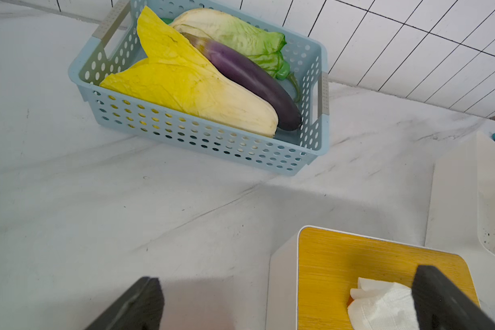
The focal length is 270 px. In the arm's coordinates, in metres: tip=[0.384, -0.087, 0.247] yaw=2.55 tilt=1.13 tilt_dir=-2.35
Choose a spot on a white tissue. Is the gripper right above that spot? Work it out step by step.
White tissue: pixel (380, 310)
Where the gripper would land: (191, 321)
Offset right in the image ≈ 0.150 m
Offset up in the image ≈ 0.004 m
Image right, in the arm's axes = (cos(yaw), sin(yaw)) = (cos(2.55), sin(2.55)) = (-0.830, 0.558)
Image up, in the arm's axes = (-sin(yaw), cos(yaw)) = (-0.558, -0.830)
Move = offset right × image right + offset up × image up = 0.150 × (-0.830, 0.558) + 0.004 × (-0.558, -0.830) = (-0.127, 0.080) m
Goal = tip + move = (0.384, -0.087) + (-0.127, 0.080) = (0.257, -0.007) m
Length of the move = √((-0.127)² + 0.080²) = 0.150 m
Lined up (within 0.02 m)? 0.150 ≥ 0.02, so no
